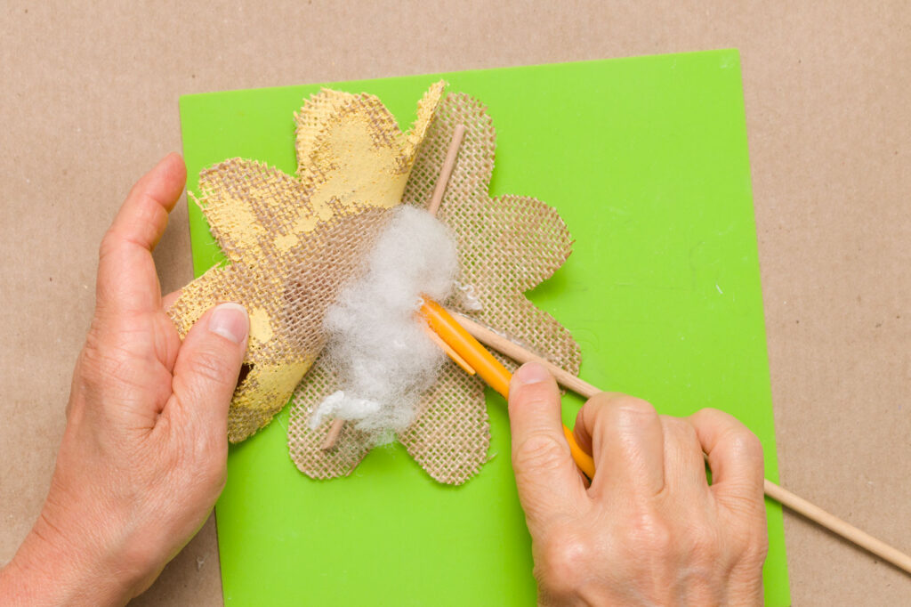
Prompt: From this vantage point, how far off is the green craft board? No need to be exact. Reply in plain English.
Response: About 329 mm.

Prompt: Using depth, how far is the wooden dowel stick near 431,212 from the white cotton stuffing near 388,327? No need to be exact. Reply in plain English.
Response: I'd say 45 mm.

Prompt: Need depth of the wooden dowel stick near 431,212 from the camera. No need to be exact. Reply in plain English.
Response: The wooden dowel stick near 431,212 sits about 311 mm away.

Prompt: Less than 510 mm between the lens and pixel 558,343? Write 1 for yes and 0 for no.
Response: 1

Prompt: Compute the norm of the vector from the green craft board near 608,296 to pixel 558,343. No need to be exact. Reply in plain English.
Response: 28 mm

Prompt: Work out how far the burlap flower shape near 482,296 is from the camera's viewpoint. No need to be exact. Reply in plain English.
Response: I'd say 317 mm.

